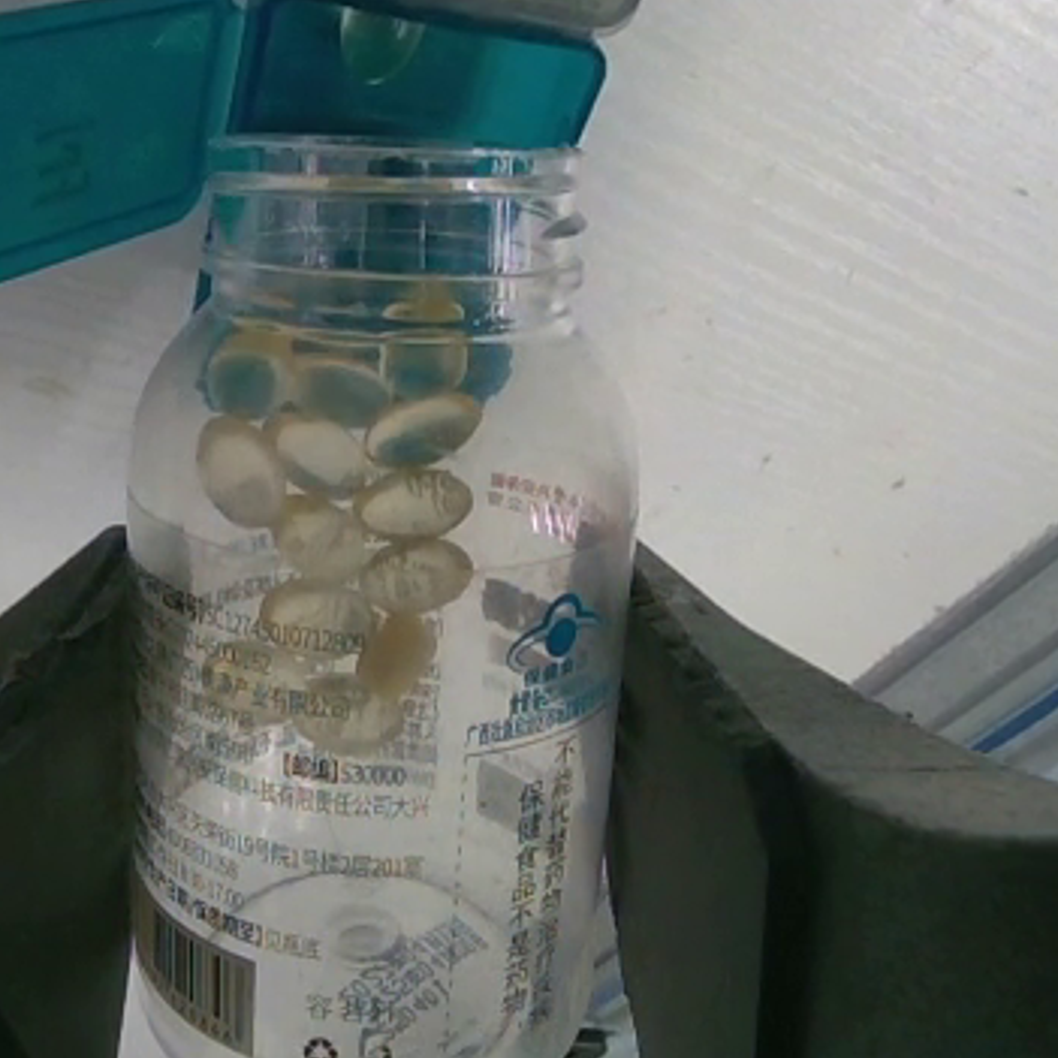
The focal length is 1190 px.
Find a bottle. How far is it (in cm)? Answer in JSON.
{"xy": [387, 465], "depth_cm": 9.7}
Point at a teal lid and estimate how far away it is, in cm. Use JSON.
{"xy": [46, 131], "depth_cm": 10.9}
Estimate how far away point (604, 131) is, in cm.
15.8
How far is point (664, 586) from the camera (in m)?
0.115
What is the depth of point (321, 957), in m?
0.103
